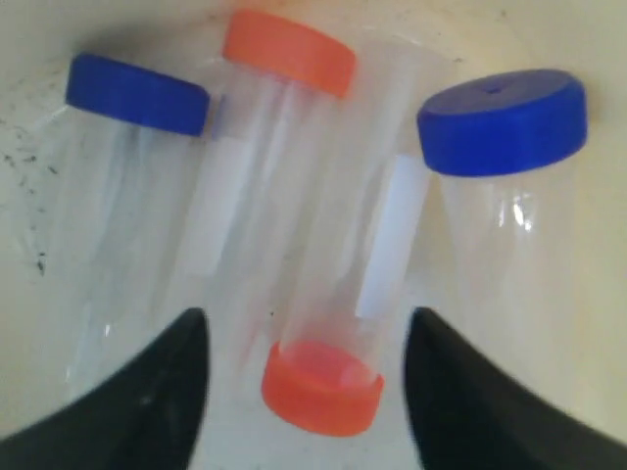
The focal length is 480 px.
<question>Work out how far left or right the blue cap at <112, 88> is from the claw. In centimeters, please. Count right as positive.</question>
<answer>-4.5</answer>
<question>How much approach distance remains between the fingertips and the blue cap at <112, 88> in centimeters?</question>
<answer>1.4</answer>
<question>Along the gripper's own up/down axis, how far is the blue cap at <112, 88> from the gripper's pointing line in centimeters? Count up as positive.</question>
<answer>+6.0</answer>
